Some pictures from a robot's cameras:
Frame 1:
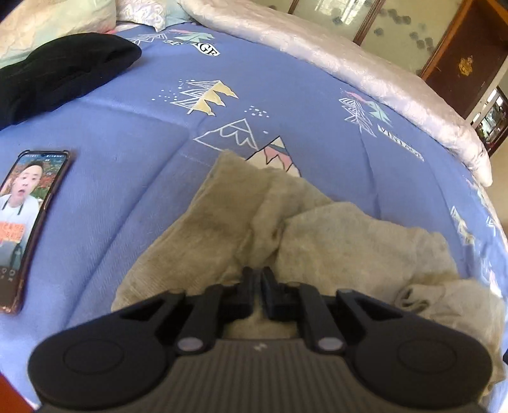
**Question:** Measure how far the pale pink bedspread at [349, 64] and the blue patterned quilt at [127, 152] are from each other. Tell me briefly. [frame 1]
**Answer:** Estimated: 78.2 centimetres.

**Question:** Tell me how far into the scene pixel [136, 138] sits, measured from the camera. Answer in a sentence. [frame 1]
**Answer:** It's roughly 22.0 centimetres from the lens.

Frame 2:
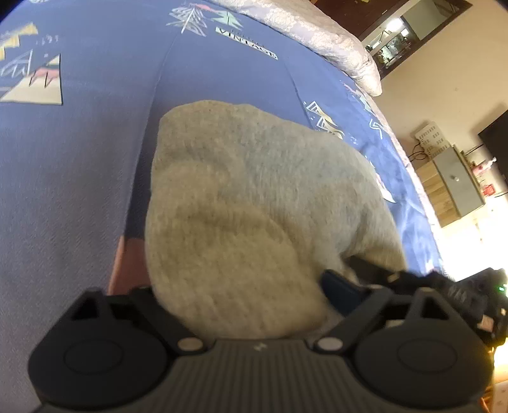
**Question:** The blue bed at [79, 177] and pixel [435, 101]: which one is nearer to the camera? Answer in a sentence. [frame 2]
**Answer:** The blue bed at [79, 177] is nearer.

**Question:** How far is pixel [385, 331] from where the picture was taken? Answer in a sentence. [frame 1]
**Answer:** The camera is 6.0 centimetres from pixel [385, 331].

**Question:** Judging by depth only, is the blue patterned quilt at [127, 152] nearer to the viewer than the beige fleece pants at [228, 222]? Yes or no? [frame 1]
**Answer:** No

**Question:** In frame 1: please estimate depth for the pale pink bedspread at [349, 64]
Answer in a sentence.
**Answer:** The camera is 65.0 centimetres from the pale pink bedspread at [349, 64].

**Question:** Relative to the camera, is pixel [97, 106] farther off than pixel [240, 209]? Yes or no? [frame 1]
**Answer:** Yes

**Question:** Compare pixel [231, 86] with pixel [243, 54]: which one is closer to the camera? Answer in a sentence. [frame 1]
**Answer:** Pixel [231, 86] is nearer.

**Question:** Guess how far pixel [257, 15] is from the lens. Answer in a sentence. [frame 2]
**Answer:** The camera is 56.7 centimetres from pixel [257, 15].

